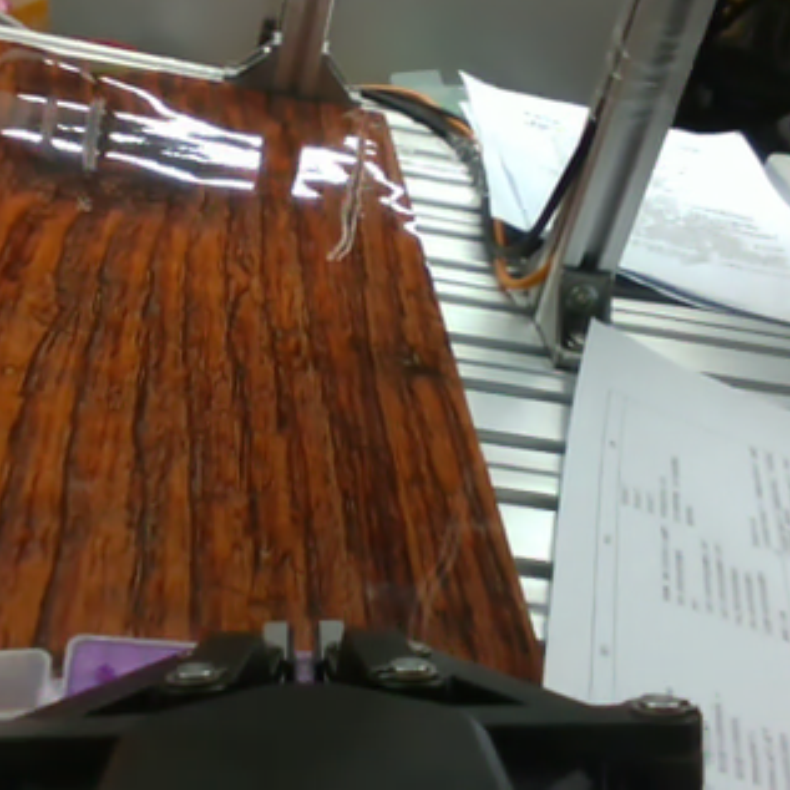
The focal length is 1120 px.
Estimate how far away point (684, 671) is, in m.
0.372
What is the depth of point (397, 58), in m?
2.119
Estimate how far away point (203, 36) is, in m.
2.144
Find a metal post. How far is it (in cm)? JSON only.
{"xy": [651, 26], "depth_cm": 49.0}
